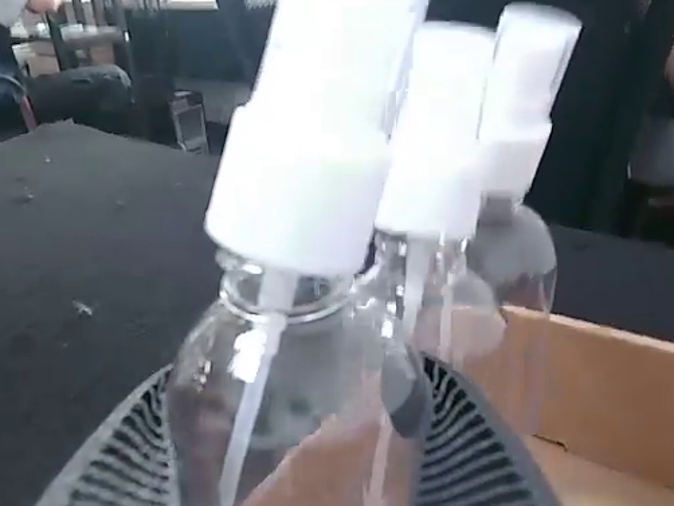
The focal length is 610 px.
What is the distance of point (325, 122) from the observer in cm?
8.7

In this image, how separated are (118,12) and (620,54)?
1863 millimetres

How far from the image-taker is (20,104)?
5.591ft

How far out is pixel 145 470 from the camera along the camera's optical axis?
95 millimetres

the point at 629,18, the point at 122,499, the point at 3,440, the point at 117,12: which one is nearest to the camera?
the point at 122,499

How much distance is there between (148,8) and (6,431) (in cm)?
199.8

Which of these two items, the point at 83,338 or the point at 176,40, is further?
the point at 176,40

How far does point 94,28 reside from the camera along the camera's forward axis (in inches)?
77.80

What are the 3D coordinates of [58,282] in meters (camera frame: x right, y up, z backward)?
(-0.181, -0.019, -0.395)

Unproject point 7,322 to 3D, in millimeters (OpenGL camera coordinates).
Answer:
(-194, -41, -359)

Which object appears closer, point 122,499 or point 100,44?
point 122,499

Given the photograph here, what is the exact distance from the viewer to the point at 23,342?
341 mm

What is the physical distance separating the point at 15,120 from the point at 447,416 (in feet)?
6.271

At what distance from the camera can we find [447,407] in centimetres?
10.7

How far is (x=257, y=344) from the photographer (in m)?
0.098

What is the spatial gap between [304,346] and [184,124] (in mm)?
2116

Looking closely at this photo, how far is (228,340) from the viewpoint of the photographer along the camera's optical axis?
0.101 meters
